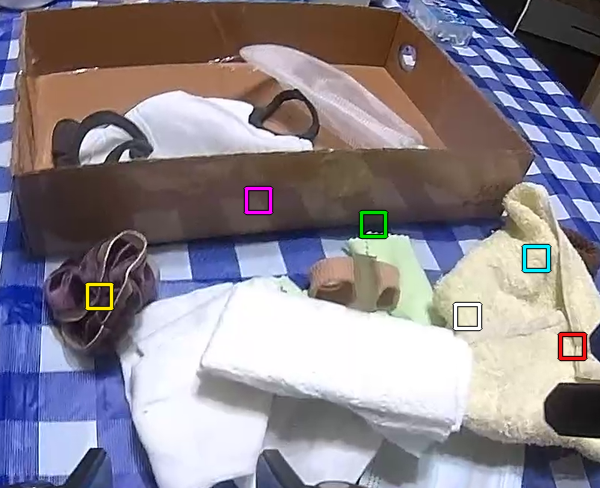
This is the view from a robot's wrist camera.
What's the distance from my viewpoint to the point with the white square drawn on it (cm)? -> ~28.3 cm
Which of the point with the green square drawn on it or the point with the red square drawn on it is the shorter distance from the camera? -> The point with the red square drawn on it
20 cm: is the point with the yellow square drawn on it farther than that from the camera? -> Yes
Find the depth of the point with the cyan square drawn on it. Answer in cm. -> ~32.9 cm
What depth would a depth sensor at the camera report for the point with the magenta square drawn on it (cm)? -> ~31.6 cm
